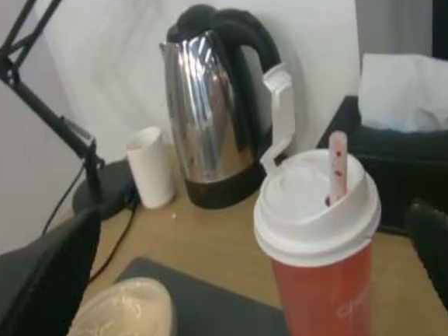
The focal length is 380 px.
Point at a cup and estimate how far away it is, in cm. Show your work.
Position in the image: (147, 150)
Endpoints: (132, 174), (169, 162)
Span in pixels = sqrt((169 - 132)^2 + (174 - 162)^2) = 39 px
Physical span ≈ 6.7 cm
Depth = focal length * physical span / span in pixels = 380 * 6.7 / 39 = 65.3 cm
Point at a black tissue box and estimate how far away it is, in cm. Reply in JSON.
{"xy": [446, 168], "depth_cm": 42.1}
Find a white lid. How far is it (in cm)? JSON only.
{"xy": [302, 232], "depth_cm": 24.6}
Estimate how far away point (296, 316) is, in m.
0.282
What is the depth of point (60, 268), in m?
0.096
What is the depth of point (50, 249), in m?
0.094
